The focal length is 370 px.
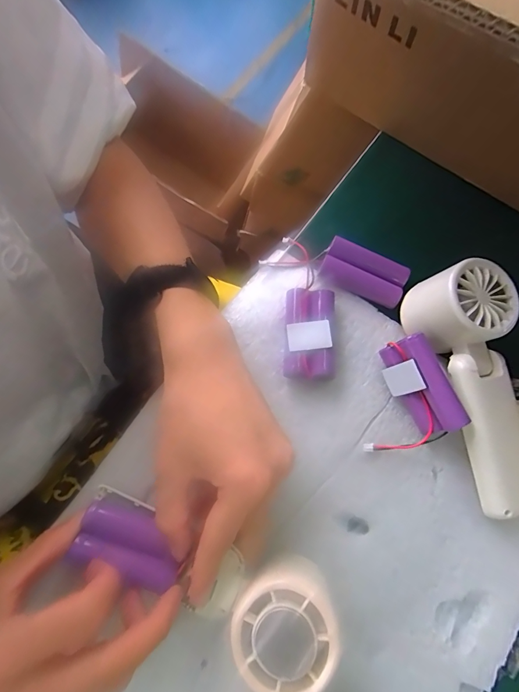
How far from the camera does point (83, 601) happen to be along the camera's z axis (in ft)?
0.57

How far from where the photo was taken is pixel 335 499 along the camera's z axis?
0.25 metres

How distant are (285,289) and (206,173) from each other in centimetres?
77.5

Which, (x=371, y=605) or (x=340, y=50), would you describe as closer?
(x=371, y=605)

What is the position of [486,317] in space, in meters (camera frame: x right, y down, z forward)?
(0.148, -0.019, 0.240)

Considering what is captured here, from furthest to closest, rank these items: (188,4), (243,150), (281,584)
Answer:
(188,4) > (243,150) > (281,584)

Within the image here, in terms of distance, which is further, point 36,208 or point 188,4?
point 188,4

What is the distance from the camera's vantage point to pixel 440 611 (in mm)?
237

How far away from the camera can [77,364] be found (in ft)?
0.97

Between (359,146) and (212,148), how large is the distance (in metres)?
0.54

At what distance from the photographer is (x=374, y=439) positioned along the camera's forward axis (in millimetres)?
260

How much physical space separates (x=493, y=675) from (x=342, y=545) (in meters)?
0.11

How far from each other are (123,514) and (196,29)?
6.319 feet

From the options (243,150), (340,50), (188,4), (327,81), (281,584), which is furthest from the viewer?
(188,4)

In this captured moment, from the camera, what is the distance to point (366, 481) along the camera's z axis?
10.02 inches

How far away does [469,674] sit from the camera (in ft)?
0.75

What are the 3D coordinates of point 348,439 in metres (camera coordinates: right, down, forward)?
(0.063, 0.066, 0.260)

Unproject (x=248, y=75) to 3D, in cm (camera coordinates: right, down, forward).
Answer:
(-4.6, -108.7, 147.6)

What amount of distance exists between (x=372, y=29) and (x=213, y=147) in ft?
2.30

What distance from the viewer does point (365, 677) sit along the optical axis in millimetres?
224

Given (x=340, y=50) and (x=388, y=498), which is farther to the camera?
(x=340, y=50)

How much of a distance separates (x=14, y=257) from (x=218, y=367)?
135 millimetres

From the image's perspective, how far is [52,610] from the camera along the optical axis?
0.551 ft
